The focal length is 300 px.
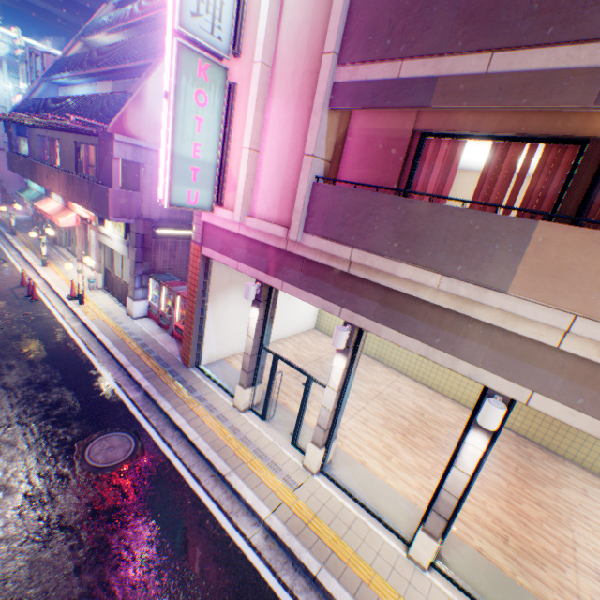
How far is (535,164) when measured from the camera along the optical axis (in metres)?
5.32

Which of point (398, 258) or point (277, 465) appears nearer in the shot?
point (398, 258)

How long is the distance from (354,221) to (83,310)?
42.7ft

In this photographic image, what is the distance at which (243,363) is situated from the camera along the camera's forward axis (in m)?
8.95

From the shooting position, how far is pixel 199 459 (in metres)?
7.65

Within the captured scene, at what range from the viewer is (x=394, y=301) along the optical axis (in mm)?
5762

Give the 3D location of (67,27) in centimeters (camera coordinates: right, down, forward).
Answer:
(-3756, -4409, 4856)

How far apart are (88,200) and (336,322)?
12.4 meters

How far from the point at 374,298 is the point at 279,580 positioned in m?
5.62

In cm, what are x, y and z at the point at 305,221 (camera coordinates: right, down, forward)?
(11, -172, 658)

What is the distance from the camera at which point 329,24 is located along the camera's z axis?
216 inches

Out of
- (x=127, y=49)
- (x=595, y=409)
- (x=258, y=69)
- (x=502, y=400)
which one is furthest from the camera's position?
(x=127, y=49)

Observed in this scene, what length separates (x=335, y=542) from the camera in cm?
625

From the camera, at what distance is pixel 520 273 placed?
4312 millimetres

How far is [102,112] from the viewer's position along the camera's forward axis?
38.7 ft

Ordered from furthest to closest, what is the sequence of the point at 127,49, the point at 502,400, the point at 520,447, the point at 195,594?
1. the point at 127,49
2. the point at 520,447
3. the point at 195,594
4. the point at 502,400

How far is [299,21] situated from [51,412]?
11251 mm

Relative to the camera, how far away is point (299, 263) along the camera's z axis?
710 centimetres

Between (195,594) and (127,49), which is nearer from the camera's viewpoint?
(195,594)

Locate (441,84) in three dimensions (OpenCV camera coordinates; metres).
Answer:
(2.18, -3.32, 4.63)

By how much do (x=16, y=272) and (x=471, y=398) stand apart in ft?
75.4

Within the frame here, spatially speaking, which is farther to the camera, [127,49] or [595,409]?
[127,49]

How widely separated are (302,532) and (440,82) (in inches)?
342
